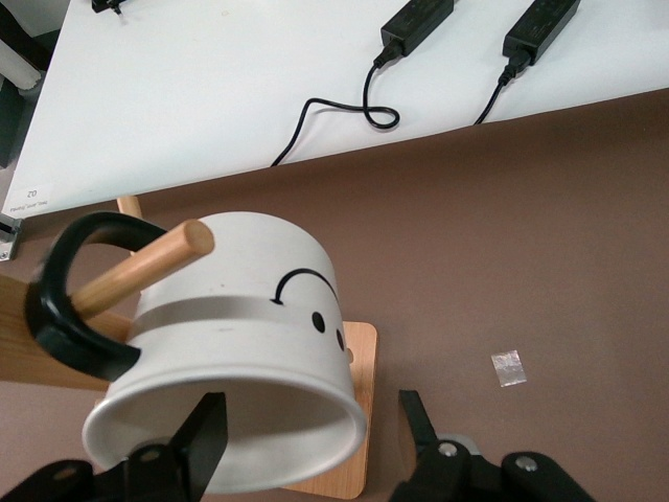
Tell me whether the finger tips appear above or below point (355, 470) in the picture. Above.
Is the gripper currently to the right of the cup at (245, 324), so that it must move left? Yep.
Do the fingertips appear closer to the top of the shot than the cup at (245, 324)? Nope.
